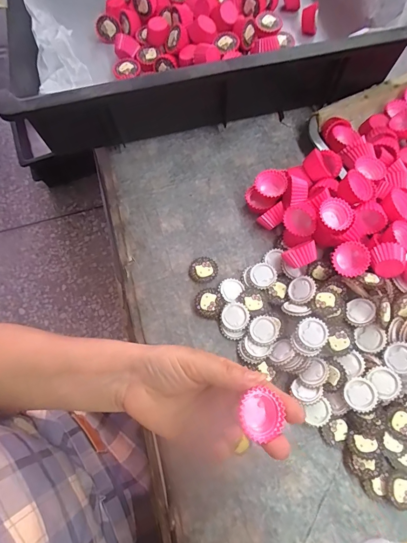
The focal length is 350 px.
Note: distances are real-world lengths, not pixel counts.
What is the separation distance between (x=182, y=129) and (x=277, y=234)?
17.5 centimetres

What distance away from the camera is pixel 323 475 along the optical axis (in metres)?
0.305

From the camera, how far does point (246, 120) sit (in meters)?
0.435

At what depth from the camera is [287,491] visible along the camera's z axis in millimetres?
302

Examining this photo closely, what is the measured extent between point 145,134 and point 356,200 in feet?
0.815

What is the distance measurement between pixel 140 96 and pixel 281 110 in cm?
18.2

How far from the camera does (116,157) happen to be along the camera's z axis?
0.423 metres

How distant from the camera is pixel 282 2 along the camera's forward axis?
1.603ft

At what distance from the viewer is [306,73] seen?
375mm

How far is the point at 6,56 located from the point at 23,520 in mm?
401

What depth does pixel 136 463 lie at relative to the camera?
0.393m

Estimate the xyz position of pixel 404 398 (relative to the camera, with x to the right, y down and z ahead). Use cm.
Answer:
(17.5, 11.0, 30.7)

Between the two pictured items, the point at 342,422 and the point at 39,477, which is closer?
the point at 39,477

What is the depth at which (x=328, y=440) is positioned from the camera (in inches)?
12.26

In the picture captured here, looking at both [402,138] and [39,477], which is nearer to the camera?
[39,477]

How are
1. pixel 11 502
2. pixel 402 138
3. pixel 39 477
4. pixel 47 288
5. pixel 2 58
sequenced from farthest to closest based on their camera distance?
pixel 47 288, pixel 402 138, pixel 2 58, pixel 39 477, pixel 11 502

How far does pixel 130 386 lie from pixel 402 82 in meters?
0.460

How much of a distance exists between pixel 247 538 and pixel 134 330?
7.98 inches

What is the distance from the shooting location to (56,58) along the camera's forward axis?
41.6cm

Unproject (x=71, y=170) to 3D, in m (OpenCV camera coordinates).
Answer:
(-0.441, -0.340, 1.186)

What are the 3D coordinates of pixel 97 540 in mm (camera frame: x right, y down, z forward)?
(-84, 212, 279)

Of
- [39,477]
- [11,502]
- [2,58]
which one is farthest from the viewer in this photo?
[2,58]

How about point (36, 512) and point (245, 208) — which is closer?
point (36, 512)
